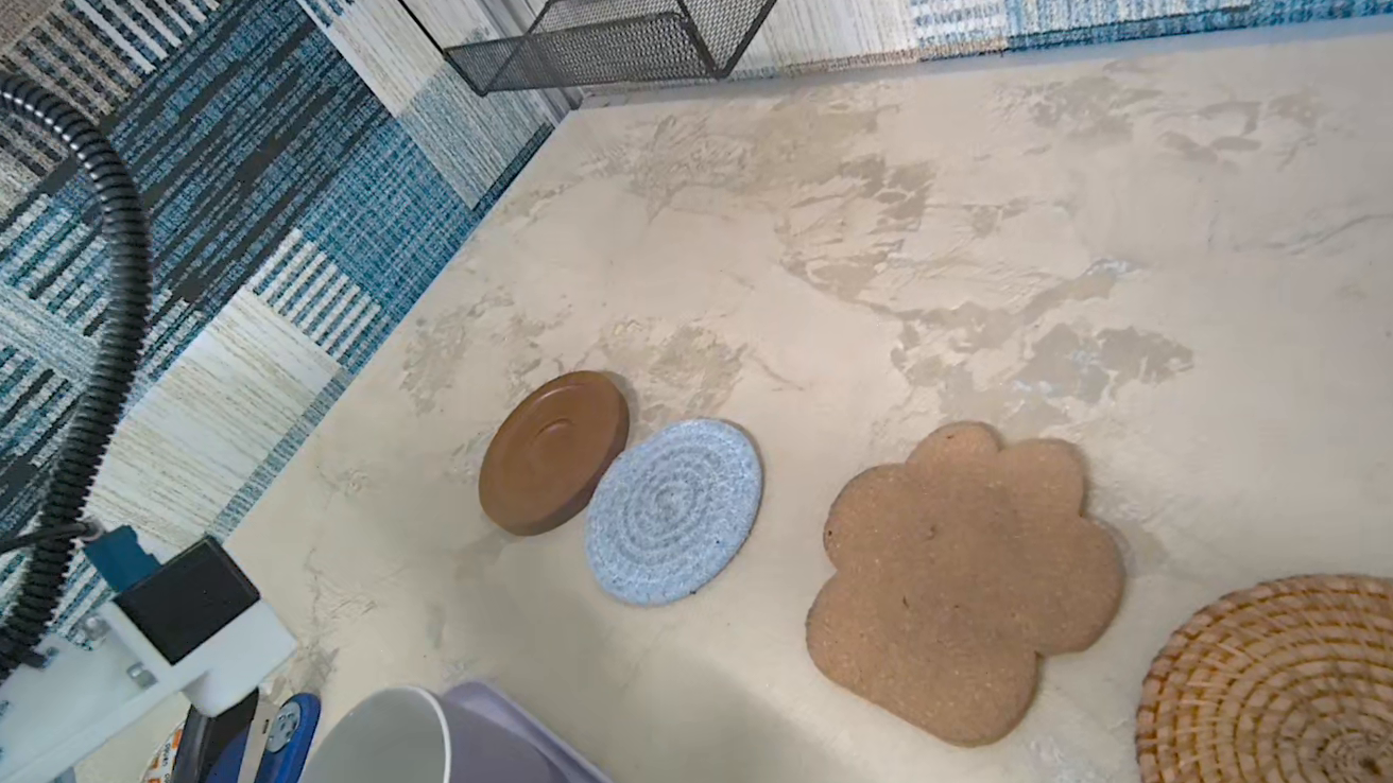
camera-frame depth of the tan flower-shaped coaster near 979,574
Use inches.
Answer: 11.0 inches.
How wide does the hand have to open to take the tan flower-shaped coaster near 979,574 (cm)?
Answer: 11.5 centimeters.
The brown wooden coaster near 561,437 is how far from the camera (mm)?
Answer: 454 millimeters.
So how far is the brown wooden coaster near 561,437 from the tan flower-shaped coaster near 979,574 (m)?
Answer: 0.269 meters.
